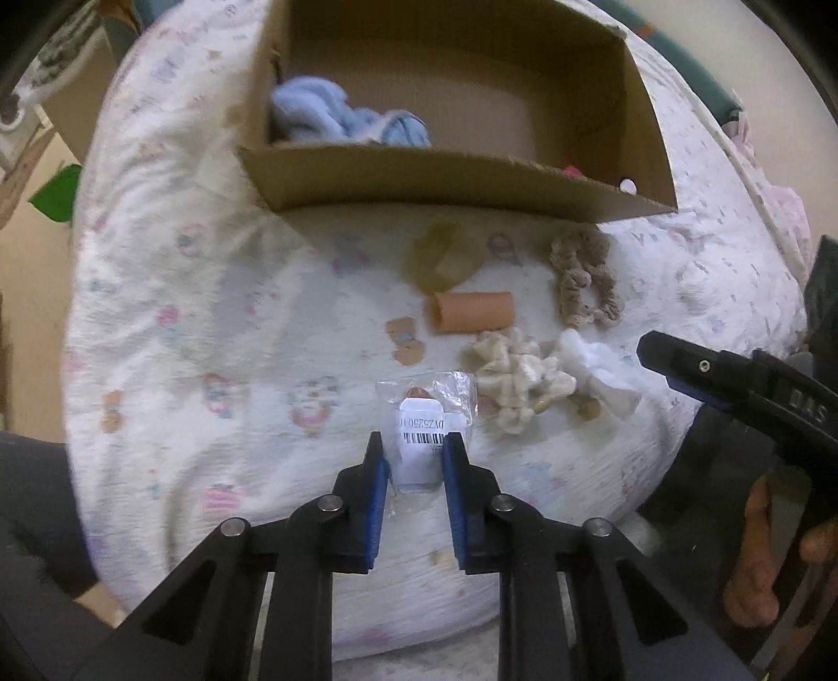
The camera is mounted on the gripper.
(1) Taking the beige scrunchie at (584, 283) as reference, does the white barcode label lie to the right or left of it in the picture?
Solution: left
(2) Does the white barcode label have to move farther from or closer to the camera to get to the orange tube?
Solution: farther
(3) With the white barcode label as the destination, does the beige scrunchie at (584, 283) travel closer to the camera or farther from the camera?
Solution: closer
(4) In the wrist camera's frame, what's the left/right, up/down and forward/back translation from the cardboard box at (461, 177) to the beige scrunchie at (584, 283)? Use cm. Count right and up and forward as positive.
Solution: 9.3, -4.3, 4.8
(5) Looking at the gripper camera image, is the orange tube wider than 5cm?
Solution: no
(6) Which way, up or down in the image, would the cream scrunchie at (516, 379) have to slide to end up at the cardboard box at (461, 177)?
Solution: up
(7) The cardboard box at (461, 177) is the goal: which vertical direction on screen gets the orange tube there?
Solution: up
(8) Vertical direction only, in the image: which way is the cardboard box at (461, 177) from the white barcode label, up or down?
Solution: up
